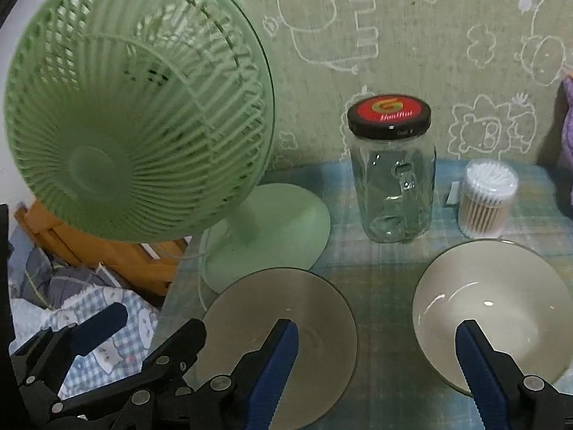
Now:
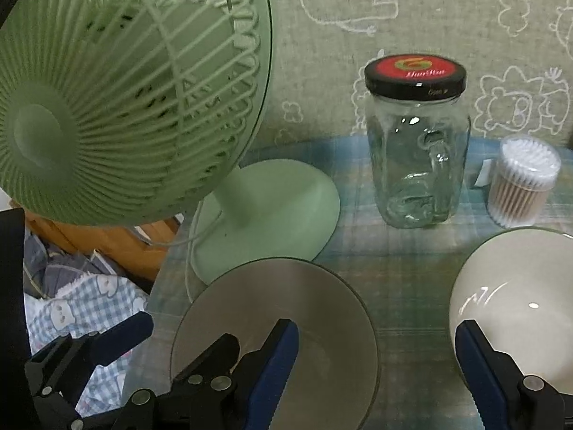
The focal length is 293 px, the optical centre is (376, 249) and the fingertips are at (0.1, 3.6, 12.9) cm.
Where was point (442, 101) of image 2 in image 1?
[410, 138]
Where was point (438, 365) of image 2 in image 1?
[412, 354]
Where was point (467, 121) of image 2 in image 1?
[433, 153]
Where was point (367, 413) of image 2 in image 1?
[345, 390]
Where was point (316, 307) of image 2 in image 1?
[310, 308]
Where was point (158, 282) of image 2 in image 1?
[171, 291]
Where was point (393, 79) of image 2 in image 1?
[369, 122]
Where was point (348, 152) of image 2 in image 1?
[338, 177]
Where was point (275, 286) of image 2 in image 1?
[276, 291]
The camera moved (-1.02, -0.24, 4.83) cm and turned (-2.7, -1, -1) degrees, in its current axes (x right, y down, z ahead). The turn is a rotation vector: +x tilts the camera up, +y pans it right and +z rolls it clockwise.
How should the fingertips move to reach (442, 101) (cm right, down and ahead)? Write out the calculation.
Same point in image 1: (410, 138)
Lens distortion: too large to triangulate
Estimated depth ≈ 16.6 cm
Right of the camera ≈ 4.2 cm
Down from the camera ≈ -9.4 cm
Offset = (right, down, depth) - fingertips = (4.2, -9.4, 16.6) - (0.1, 3.6, 12.9) = (4.1, -13.0, 3.7) cm
Is that point where the fingertips would close? no
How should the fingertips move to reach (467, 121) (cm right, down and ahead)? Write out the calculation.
Same point in image 1: (433, 153)
Lens distortion: too large to triangulate
Estimated depth ≈ 19.0 cm
Right of the camera ≈ 6.6 cm
Down from the camera ≈ -9.2 cm
Offset = (right, down, depth) - fingertips = (6.6, -9.2, 19.0) - (0.1, 3.6, 12.9) = (6.5, -12.8, 6.1) cm
Is that point where the fingertips would close? no
